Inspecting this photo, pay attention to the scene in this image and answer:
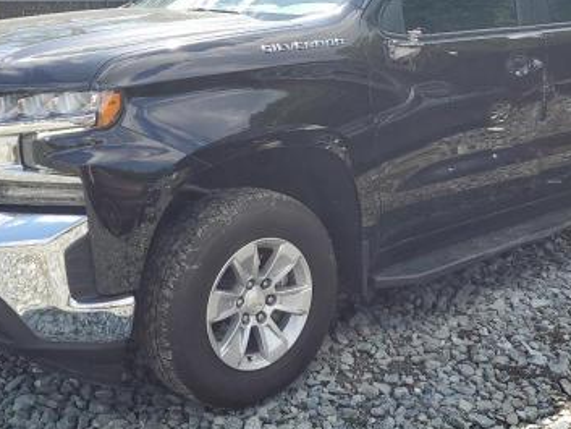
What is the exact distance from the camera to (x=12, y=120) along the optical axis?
9.44ft

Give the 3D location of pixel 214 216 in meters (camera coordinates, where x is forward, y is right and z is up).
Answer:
(3.11, -0.26, -0.01)

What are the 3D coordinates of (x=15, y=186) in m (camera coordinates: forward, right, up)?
(2.92, -0.92, 0.10)

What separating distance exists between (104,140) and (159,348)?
0.78 metres

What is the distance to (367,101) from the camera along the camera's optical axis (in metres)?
3.50

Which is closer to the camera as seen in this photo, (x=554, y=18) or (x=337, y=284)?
(x=337, y=284)

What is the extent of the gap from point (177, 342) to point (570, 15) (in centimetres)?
285

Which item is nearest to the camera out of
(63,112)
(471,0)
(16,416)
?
(63,112)

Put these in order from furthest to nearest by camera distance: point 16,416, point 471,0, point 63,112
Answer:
point 471,0, point 16,416, point 63,112

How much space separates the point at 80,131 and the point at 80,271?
0.47m

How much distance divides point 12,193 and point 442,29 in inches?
79.4

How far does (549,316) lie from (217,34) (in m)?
2.26

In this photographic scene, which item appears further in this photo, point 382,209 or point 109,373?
point 382,209

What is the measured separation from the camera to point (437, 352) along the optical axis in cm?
386

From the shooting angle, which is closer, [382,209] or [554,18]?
[382,209]

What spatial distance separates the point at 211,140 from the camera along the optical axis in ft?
9.92

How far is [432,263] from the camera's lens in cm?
388

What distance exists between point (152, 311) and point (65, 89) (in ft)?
2.76

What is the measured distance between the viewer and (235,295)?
10.7 ft

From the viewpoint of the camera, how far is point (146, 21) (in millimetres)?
3496

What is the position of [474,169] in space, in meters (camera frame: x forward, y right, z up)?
(4.01, 0.91, 0.22)

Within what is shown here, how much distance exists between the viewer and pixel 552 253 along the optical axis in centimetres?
512

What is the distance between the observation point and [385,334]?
13.2 ft
